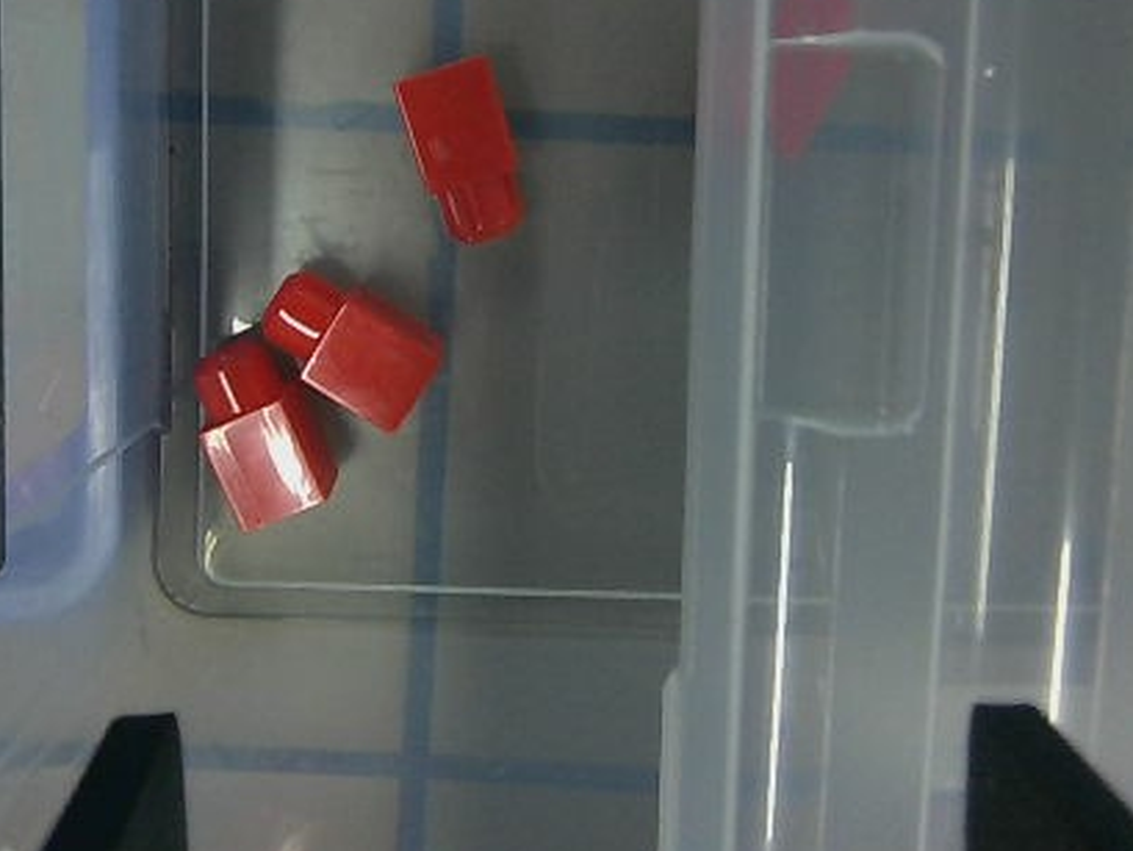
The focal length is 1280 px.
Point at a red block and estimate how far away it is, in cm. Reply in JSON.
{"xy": [369, 358], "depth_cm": 41.1}
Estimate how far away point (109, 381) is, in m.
0.409
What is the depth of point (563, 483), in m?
0.456
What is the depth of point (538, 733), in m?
0.469
